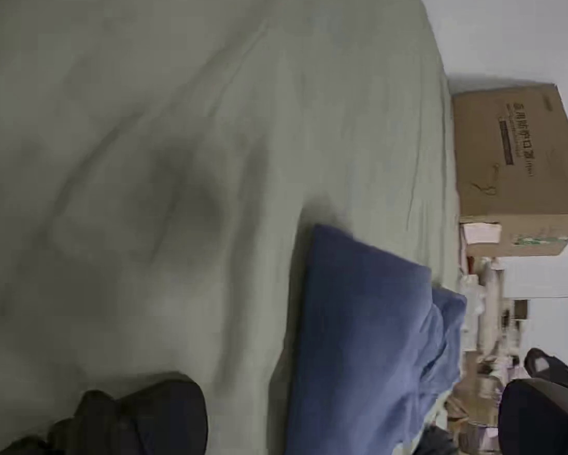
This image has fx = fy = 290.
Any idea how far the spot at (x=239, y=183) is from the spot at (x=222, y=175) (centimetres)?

~0.9 cm

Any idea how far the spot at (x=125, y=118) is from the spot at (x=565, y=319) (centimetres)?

~398.8 cm

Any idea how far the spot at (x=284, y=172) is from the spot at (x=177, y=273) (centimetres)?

~7.3 cm

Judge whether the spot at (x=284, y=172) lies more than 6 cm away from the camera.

Yep

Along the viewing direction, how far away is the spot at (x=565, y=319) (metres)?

~2.171 m

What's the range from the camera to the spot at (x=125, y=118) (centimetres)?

~8.2 cm

